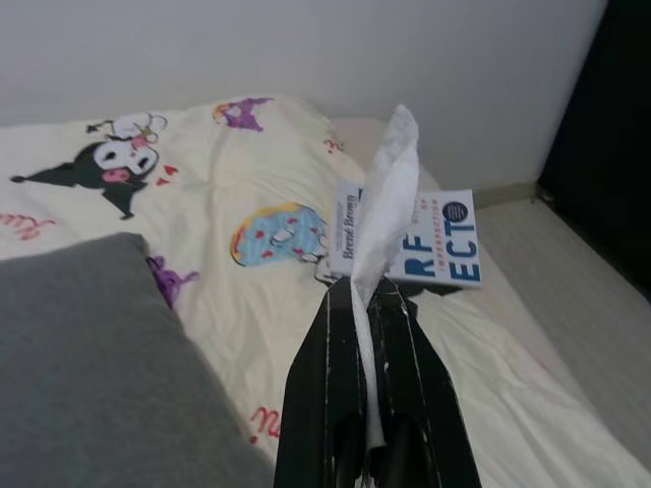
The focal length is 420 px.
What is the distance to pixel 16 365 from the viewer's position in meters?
0.30

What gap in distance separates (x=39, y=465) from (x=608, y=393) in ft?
3.19

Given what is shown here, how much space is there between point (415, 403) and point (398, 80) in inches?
36.18

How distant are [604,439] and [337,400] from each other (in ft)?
1.36

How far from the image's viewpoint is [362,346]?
0.251 ft

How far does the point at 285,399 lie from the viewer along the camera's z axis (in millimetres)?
71

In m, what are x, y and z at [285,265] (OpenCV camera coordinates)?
(-0.052, 0.028, 0.514)

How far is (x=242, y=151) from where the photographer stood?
696 mm

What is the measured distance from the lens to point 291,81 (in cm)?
83.5

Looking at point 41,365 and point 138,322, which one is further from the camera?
point 138,322

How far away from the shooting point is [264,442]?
36.8 centimetres

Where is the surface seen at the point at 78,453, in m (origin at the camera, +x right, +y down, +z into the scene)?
(-0.160, 0.136, 0.265)

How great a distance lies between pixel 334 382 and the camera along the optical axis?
0.07m

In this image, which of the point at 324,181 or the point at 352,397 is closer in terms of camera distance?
the point at 352,397

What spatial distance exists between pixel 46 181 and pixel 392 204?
2.312 ft

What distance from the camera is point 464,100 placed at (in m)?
0.96

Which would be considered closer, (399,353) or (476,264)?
(399,353)
